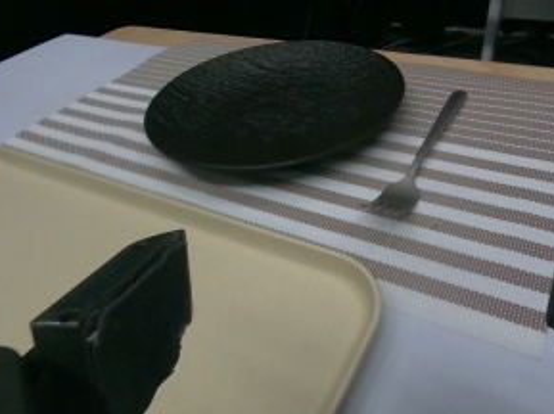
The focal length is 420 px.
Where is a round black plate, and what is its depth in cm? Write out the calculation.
Pixel: (278, 104)
Endpoints: (144, 123), (402, 87)
Size in the image = sqrt((402 - 144)^2 + (123 - 87)^2) = 260 px
Real size: about 20.2 cm
Distance from the camera = focal length * real size / size in the image = 420 * 20.2 / 260 = 32.6 cm
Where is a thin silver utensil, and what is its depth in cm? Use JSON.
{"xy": [393, 206], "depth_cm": 26.0}
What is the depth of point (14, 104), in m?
0.428
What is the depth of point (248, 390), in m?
0.182
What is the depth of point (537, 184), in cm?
26.2
